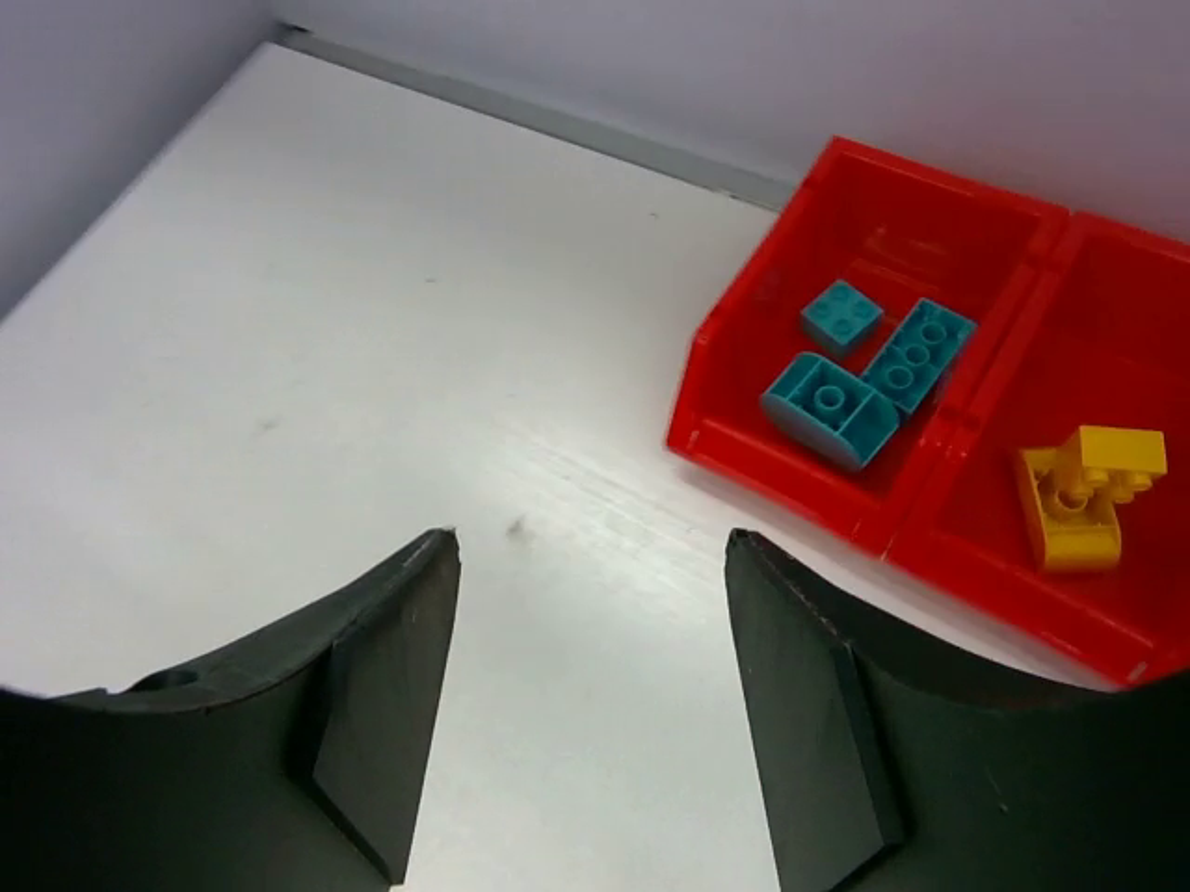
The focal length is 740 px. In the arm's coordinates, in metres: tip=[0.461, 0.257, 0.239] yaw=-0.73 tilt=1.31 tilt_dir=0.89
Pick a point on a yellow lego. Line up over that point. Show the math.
Yellow lego: at (1071, 484)
Spot straight below the gripper: (686, 694)
Gap right in the image ≈ 0.179 m
Gap up in the image ≈ 0.079 m
Image right, in the arm's axes = (cos(yaw), sin(yaw)) = (cos(-0.73), sin(-0.73)) = (0.745, -0.667)
Image up, in the arm's axes = (-sin(yaw), cos(yaw)) = (0.667, 0.745)
Move = gap right × image right + gap up × image up = 0.179 × (0.745, -0.667) + 0.079 × (0.667, 0.745) = (0.186, -0.061) m
Target = tip + move = (0.461, 0.257) + (0.186, -0.061) = (0.647, 0.196) m
Length of the move = √(0.186² + (-0.061)²) = 0.196 m
Lined up before moving (within 0.02 m)? 0.196 ≥ 0.02, so no
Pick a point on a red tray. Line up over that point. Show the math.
Red tray: at (1075, 298)
Spot straight below the gripper: (686, 694)
Gap right in the image ≈ 0.205 m
Gap up in the image ≈ 0.177 m
Image right, in the arm's axes = (cos(yaw), sin(yaw)) = (cos(-0.73), sin(-0.73)) = (0.745, -0.667)
Image up, in the arm's axes = (-sin(yaw), cos(yaw)) = (0.667, 0.745)
Move = gap right × image right + gap up × image up = 0.205 × (0.745, -0.667) + 0.177 × (0.667, 0.745) = (0.271, -0.005) m
Target = tip + move = (0.461, 0.257) + (0.271, -0.005) = (0.732, 0.252) m
Length of the move = √(0.271² + (-0.005)²) = 0.271 m
Lined up before moving (within 0.02 m)? 0.271 ≥ 0.02, so no
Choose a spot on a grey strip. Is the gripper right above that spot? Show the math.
Grey strip: at (683, 166)
Spot straight below the gripper: (686, 694)
Gap right in the image ≈ 0.016 m
Gap up in the image ≈ 0.343 m
Image right, in the arm's axes = (cos(yaw), sin(yaw)) = (cos(-0.73), sin(-0.73)) = (0.745, -0.667)
Image up, in the arm's axes = (-sin(yaw), cos(yaw)) = (0.667, 0.745)
Move = gap right × image right + gap up × image up = 0.016 × (0.745, -0.667) + 0.343 × (0.667, 0.745) = (0.241, 0.245) m
Target = tip + move = (0.461, 0.257) + (0.241, 0.245) = (0.702, 0.502) m
Length of the move = √(0.241² + 0.245²) = 0.344 m
Lined up (within 0.02 m)? 0.344 ≥ 0.02, so no
